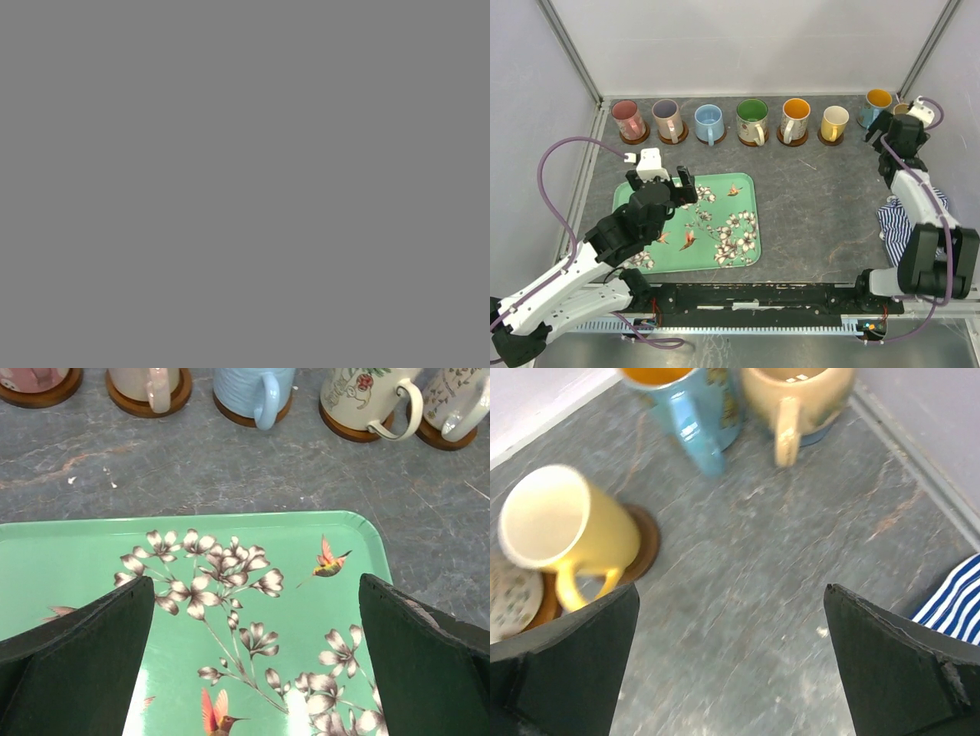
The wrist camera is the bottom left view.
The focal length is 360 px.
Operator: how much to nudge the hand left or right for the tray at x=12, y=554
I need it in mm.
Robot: left: 251
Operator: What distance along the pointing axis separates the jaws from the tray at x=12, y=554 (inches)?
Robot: 5.5
